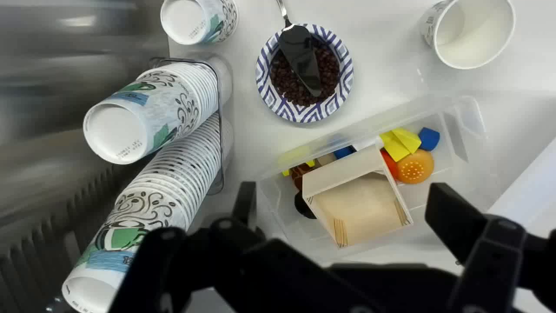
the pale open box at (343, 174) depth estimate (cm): 46.8
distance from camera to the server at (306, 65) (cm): 44.8
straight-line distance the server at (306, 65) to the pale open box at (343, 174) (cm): 16.5
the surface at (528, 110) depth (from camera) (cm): 46.4
